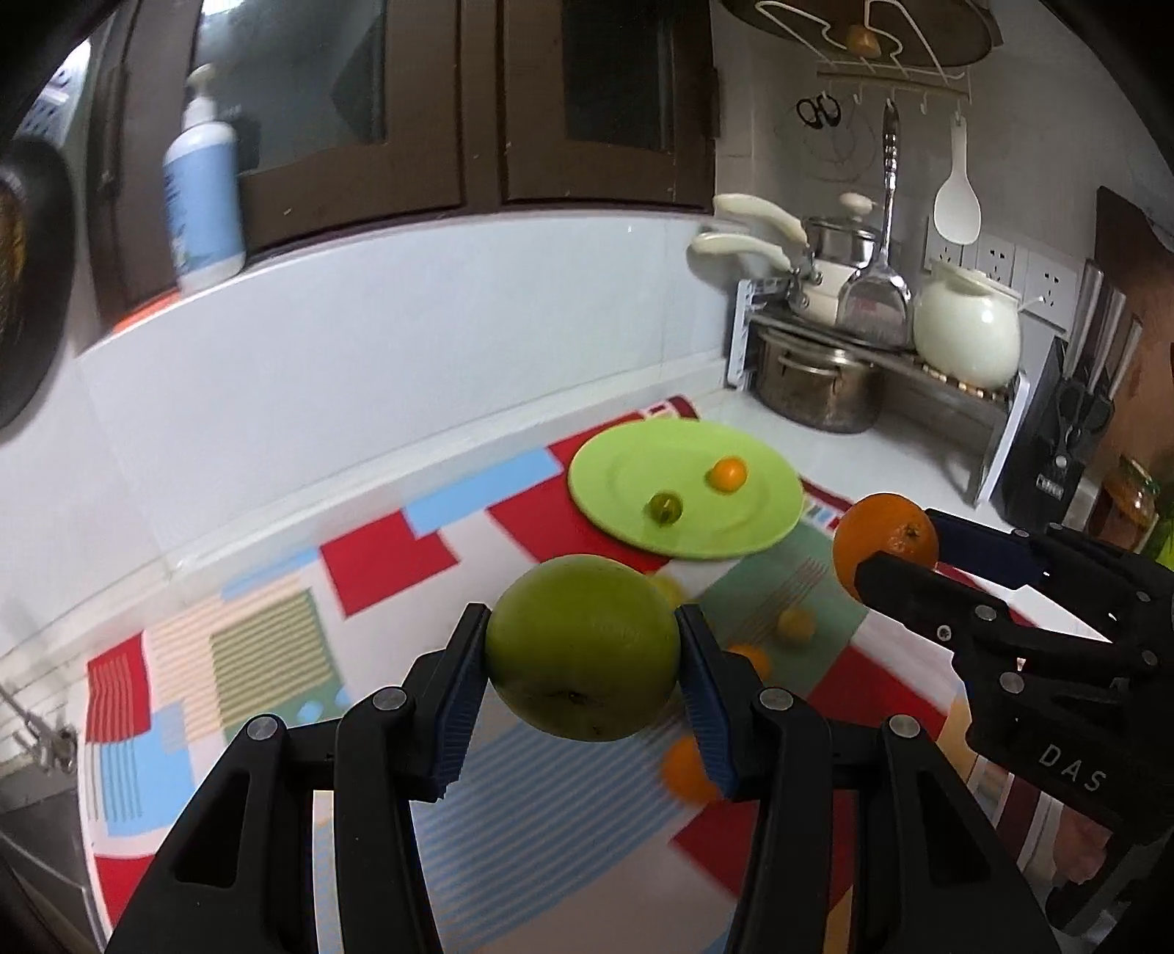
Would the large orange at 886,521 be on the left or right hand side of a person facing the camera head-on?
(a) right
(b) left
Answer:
b
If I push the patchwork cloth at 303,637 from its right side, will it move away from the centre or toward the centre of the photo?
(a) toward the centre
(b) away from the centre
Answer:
b
